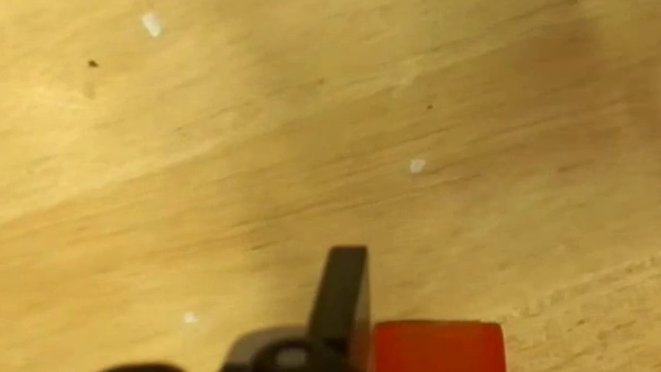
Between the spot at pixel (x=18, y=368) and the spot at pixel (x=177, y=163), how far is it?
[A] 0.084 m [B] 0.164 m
A
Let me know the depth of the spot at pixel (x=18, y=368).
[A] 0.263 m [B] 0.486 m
A
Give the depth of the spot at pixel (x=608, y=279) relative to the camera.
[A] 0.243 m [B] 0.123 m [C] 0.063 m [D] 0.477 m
A
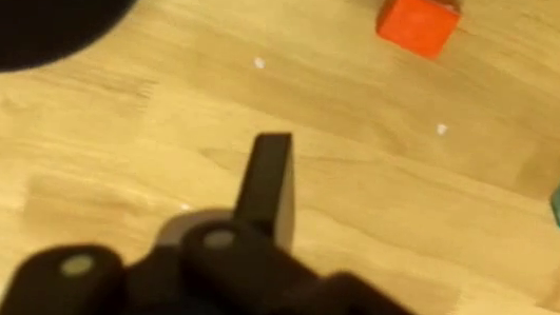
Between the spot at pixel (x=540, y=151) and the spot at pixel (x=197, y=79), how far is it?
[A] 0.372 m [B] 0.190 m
B
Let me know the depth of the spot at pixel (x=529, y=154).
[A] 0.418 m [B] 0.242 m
A
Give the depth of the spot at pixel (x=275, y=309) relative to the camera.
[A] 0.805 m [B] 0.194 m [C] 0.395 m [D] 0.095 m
D
